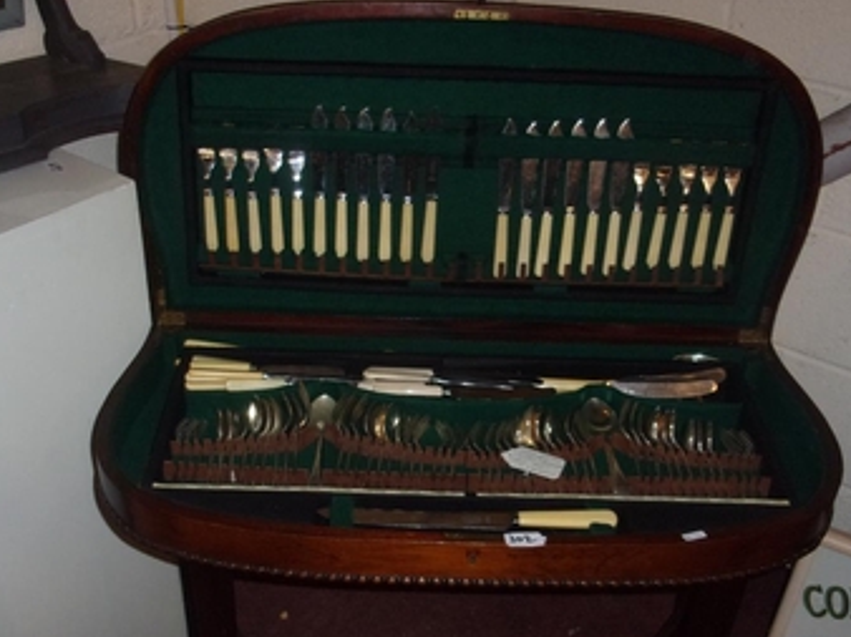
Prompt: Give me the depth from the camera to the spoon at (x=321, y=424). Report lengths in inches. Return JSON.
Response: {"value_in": 73.1}

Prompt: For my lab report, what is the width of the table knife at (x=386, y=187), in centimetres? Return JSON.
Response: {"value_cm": 1.8}

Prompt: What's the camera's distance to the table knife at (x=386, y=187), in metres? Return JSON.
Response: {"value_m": 1.901}

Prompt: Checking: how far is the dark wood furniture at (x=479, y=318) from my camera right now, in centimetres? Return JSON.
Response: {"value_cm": 193.9}

